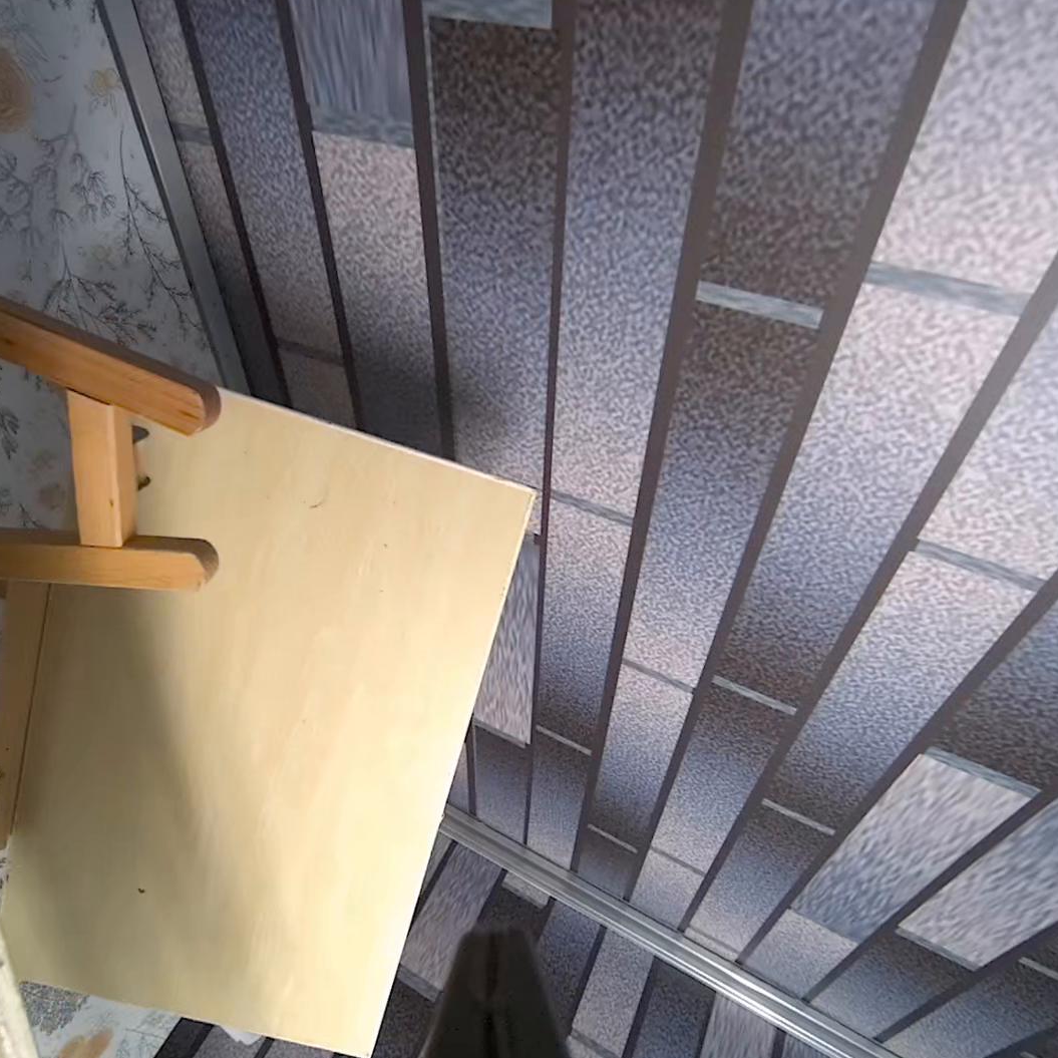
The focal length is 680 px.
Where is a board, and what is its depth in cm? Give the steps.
Location: (251, 715)
Opposite edges: (157, 1006), (328, 424)
Apparent size = √((328 − 157)² + (1006 − 424)²) = 607 px
Physical size ≈ 44.1 cm
Distance = focal length × physical size ÷ apparent size = 680 × 44.1 ÷ 607 = 49.4 cm
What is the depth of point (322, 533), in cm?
45.3
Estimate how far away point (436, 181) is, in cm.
43.0
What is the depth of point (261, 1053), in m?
0.922
